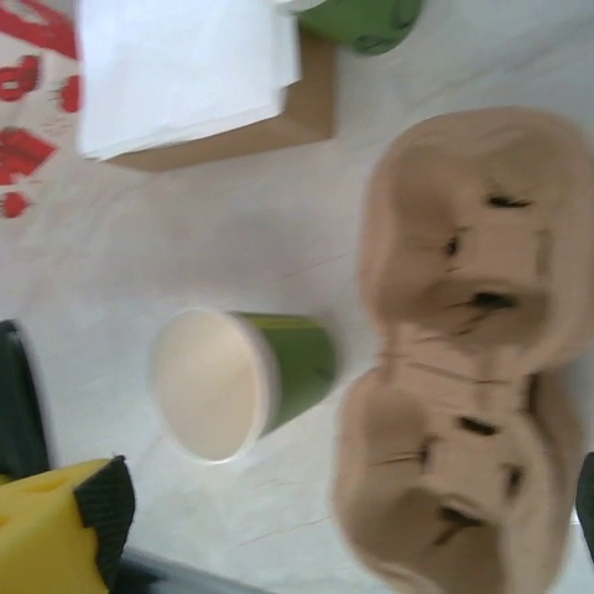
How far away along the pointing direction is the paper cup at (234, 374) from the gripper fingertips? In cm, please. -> 16.2
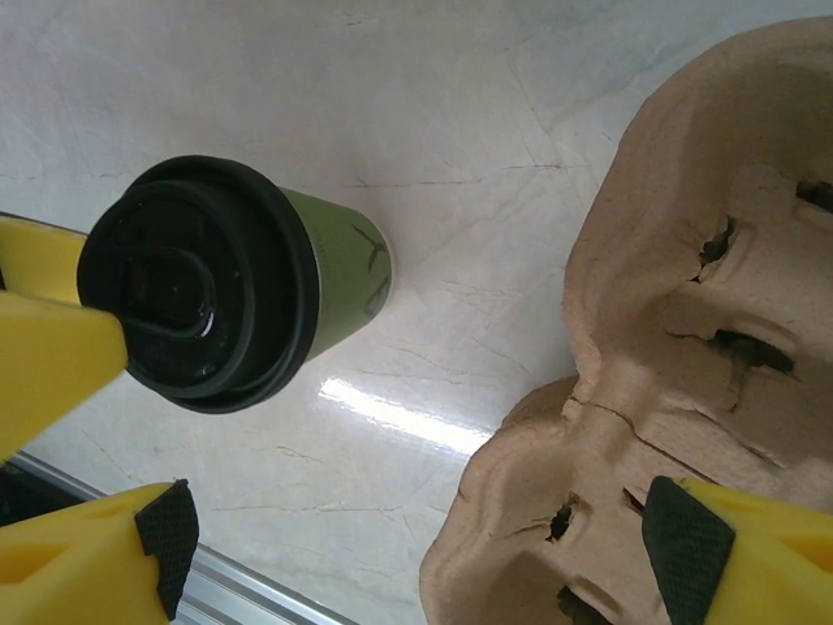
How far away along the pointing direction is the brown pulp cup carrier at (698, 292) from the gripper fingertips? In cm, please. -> 8.1
